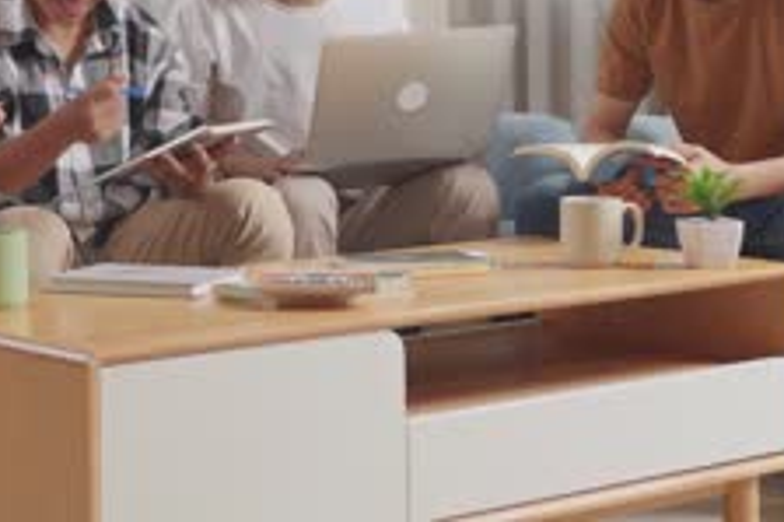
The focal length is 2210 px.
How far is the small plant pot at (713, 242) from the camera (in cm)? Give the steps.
Endpoints: (676, 235), (743, 235)
Physical size ≈ 8.1 cm
Size in pixels = 743 - 676 = 67 px
Distance = focal length × physical size / size in pixels = 2210 × 8.1 / 67 = 267.2 cm
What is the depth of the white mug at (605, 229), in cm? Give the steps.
Endpoints: (558, 228), (644, 228)
Physical size ≈ 10.4 cm
Size in pixels = 644 - 558 = 86 px
Distance = focal length × physical size / size in pixels = 2210 × 10.4 / 86 = 267.3 cm
